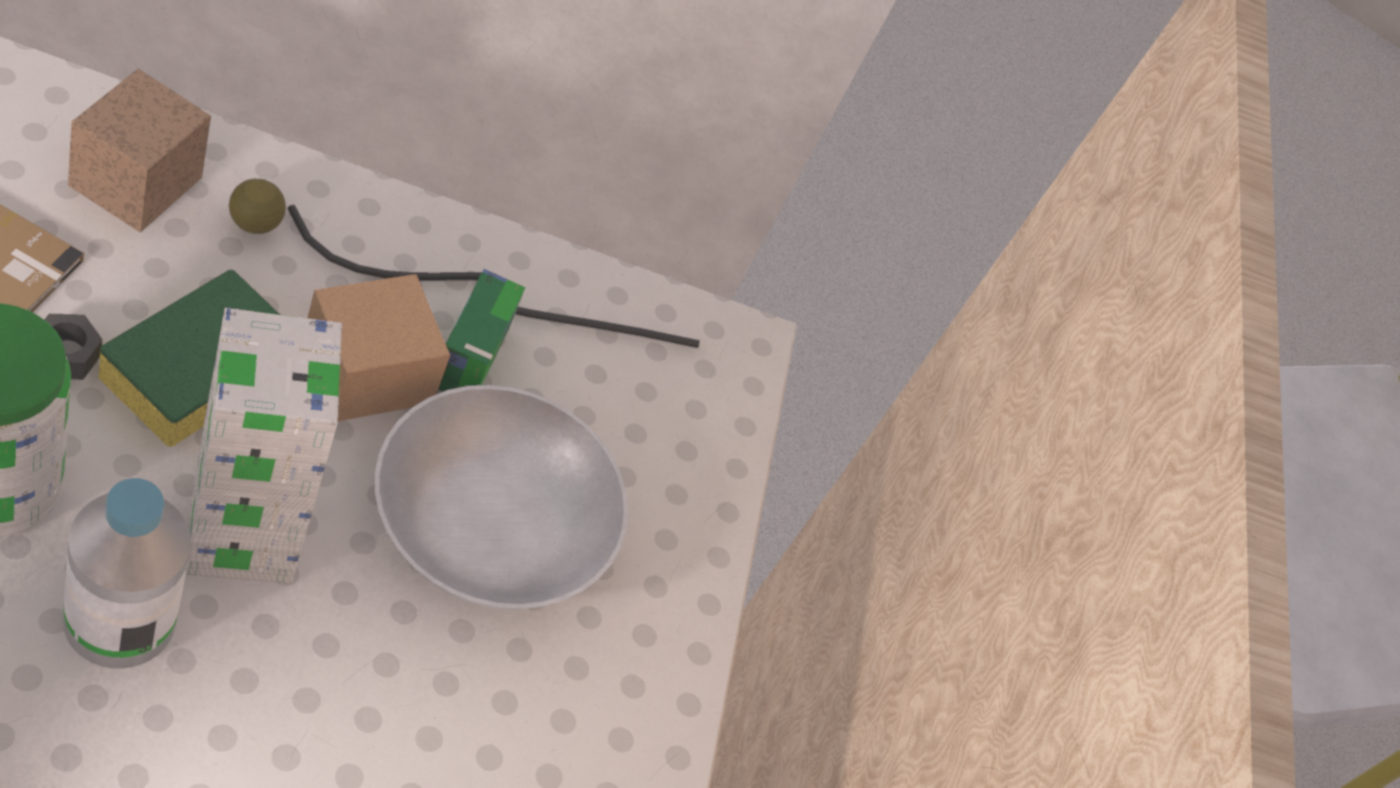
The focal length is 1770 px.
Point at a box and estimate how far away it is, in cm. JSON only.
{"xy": [263, 444], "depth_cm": 99.4}
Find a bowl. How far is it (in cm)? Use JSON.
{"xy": [501, 497], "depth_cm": 121.0}
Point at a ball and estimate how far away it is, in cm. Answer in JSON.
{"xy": [257, 206], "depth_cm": 124.4}
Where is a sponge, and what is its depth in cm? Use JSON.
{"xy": [175, 357], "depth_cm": 115.3}
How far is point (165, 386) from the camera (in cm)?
113.9
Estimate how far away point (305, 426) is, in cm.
98.2
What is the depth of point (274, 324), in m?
1.00
